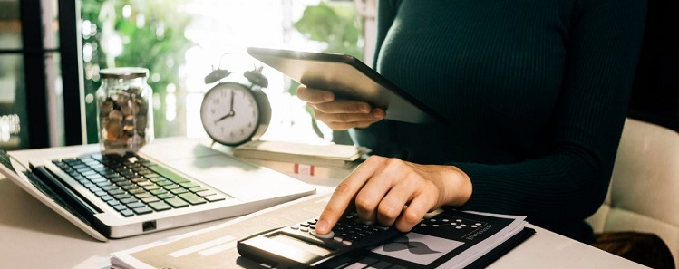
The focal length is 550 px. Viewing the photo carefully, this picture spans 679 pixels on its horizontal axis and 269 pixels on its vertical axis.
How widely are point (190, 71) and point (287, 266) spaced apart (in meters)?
3.53

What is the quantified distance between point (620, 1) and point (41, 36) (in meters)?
1.95

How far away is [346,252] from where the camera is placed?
48 cm

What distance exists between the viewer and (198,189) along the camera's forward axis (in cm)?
75

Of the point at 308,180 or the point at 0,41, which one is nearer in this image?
the point at 308,180

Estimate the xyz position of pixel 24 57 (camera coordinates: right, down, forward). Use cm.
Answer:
(-119, -29, 207)

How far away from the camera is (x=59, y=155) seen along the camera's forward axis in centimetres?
104

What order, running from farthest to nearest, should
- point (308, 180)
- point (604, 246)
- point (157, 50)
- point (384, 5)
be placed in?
point (157, 50) → point (384, 5) → point (604, 246) → point (308, 180)

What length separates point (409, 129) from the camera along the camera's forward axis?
4.01ft

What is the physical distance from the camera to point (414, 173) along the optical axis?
0.60 metres

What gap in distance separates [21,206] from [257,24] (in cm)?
308

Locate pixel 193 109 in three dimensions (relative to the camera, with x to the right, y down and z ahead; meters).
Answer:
(-1.03, -0.18, 3.89)

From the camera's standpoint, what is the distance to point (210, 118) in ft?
3.82

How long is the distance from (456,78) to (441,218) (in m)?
0.57

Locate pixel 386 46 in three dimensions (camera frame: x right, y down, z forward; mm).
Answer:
(107, -200, 1254)

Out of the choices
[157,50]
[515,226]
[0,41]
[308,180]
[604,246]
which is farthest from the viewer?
[157,50]

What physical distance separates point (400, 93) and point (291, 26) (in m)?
2.94

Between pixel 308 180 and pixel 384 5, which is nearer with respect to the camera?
pixel 308 180

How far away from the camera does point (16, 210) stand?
2.36 feet

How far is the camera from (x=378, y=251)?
51 cm

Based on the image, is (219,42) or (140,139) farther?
(219,42)

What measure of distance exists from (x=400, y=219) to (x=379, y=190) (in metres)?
0.04

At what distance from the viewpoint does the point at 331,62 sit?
661 millimetres
